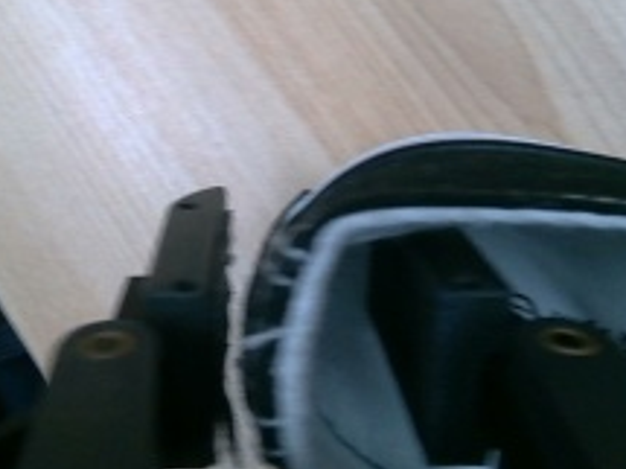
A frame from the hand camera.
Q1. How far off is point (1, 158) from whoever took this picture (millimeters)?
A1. It's 144 mm away.

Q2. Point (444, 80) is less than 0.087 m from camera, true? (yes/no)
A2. no

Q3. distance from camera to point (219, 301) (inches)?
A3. Somewhere near 3.1 in.

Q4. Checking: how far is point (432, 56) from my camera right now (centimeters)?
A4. It's roughly 12.9 cm from the lens.

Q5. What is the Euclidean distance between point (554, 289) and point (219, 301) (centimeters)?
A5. roughly 5.7 cm

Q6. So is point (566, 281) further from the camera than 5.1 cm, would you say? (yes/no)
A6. yes

